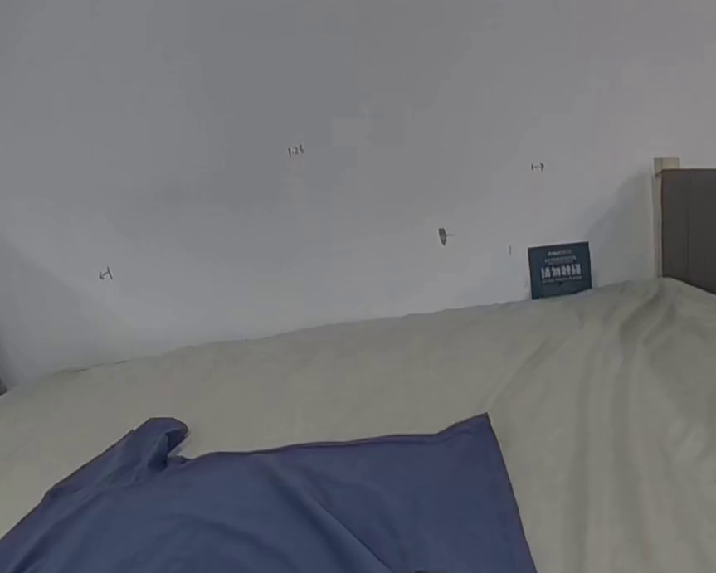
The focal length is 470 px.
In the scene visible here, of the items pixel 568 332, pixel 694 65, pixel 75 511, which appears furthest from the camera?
pixel 694 65

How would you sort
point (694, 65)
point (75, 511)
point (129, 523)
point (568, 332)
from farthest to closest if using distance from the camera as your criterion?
point (694, 65) > point (568, 332) > point (75, 511) > point (129, 523)

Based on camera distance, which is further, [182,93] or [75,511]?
[182,93]

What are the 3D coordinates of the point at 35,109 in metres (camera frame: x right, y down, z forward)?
(-1.011, -0.602, 1.228)

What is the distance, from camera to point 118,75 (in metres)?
1.20

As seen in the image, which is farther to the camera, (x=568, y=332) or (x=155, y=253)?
(x=155, y=253)

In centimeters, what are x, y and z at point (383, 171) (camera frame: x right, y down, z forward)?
(6.1, -29.9, 120.3)

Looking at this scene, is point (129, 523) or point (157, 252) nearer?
point (129, 523)

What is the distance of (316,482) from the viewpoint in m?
0.49

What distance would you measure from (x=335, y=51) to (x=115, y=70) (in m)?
0.63

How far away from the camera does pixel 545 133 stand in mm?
1146

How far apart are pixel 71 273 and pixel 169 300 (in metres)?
0.36

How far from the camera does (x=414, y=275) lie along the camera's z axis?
1.25m

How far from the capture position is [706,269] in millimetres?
842

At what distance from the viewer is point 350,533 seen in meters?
0.39

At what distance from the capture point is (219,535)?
431mm

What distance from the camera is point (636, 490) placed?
1.213 ft

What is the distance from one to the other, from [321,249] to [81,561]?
3.130 ft

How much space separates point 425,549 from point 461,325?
0.67 metres

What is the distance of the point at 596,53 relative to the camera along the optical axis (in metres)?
1.08

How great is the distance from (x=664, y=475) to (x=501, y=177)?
3.065 feet

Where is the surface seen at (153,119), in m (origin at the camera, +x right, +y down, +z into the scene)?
(-0.569, -0.483, 1.218)

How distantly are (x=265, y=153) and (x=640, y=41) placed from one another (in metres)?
1.07
